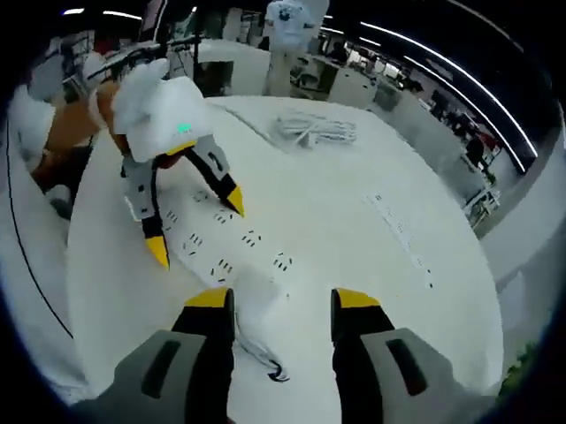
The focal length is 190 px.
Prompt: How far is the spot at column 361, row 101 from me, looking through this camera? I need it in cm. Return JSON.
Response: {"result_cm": 209.2}

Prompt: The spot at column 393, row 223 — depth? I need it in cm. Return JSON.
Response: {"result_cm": 34.0}

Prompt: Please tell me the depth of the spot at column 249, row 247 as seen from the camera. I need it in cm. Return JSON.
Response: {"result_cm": 21.4}

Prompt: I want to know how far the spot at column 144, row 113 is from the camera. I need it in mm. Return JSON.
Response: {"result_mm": 85}

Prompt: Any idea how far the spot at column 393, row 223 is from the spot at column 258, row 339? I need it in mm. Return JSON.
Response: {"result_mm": 331}

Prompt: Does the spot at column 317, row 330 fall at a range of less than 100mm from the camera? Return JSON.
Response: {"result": false}

